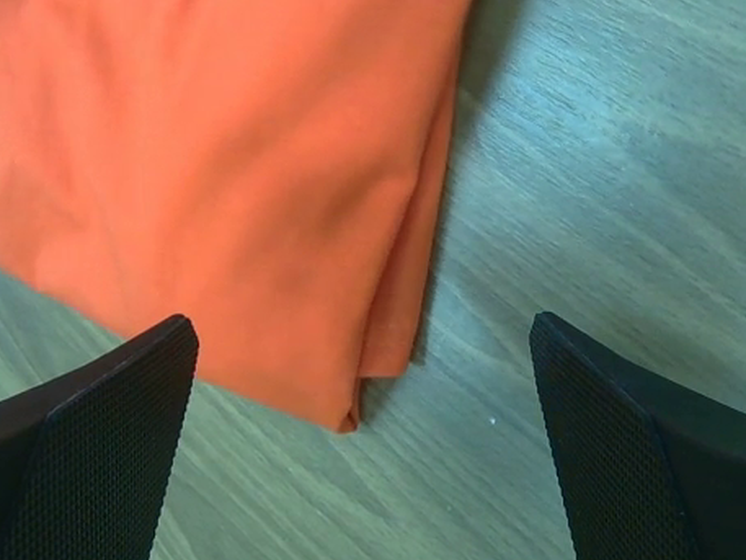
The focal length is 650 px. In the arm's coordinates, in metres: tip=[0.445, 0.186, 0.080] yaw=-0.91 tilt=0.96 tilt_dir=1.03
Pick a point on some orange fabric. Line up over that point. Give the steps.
Orange fabric: at (164, 69)
Where the gripper would land: (454, 305)
Gap right in the image: about -0.096 m
Gap up in the image: about 0.081 m
Image right, in the arm's axes = (cos(yaw), sin(yaw)) = (cos(-0.91), sin(-0.91)) = (0.614, -0.790)
Image up, in the arm's axes = (-sin(yaw), cos(yaw)) = (0.790, 0.614)
Move = gap right * image right + gap up * image up = -0.096 * (0.614, -0.790) + 0.081 * (0.790, 0.614) = (0.005, 0.126) m
Goal = tip + move = (0.445, 0.186) + (0.005, 0.126) = (0.450, 0.312) m
Distance to move = sqrt(0.005^2 + 0.126^2) = 0.126 m
Lined up before moving (within 0.02 m)? 0.126 >= 0.02, so no
